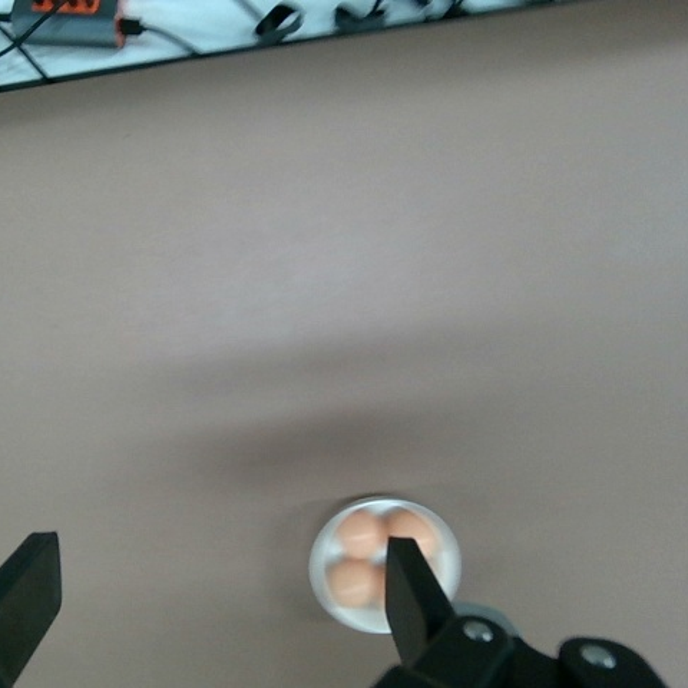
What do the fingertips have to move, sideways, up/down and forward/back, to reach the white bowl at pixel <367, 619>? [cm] 10 cm right, 22 cm down and 30 cm forward
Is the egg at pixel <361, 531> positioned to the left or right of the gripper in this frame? right
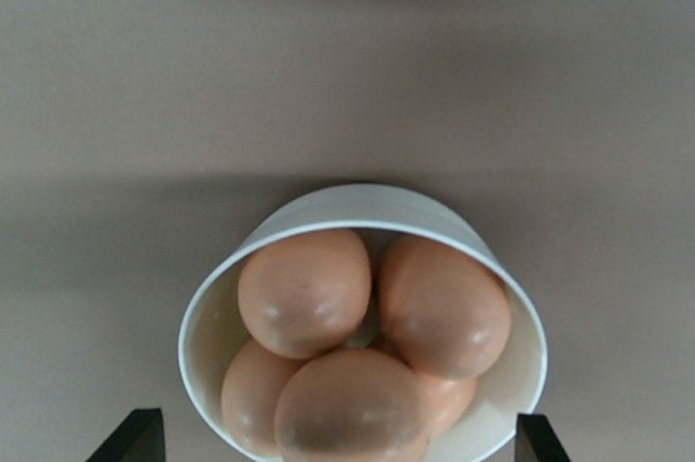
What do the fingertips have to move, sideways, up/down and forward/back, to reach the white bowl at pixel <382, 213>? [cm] 1 cm right, 6 cm up and 2 cm forward
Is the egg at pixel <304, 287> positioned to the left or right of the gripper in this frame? left
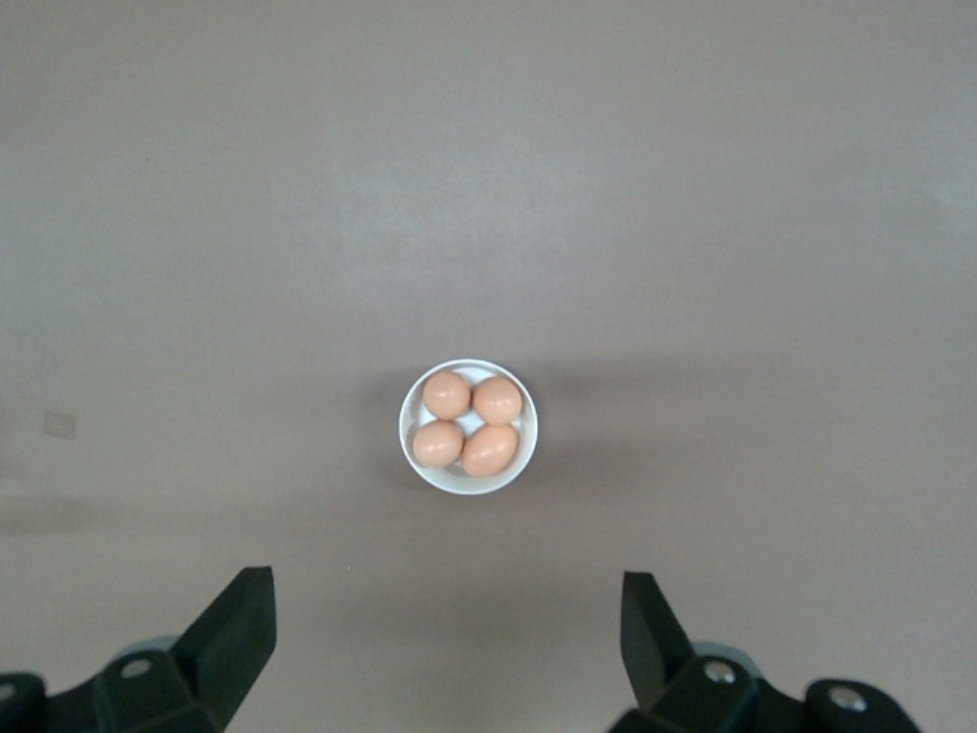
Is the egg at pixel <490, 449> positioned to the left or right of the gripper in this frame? right
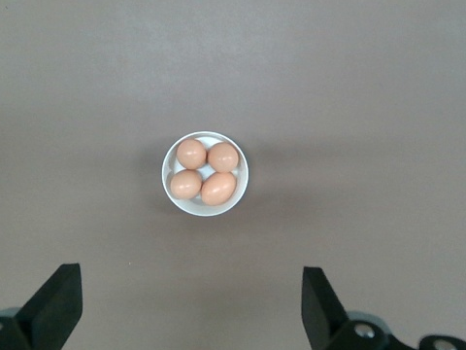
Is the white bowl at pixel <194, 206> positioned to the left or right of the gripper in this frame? left
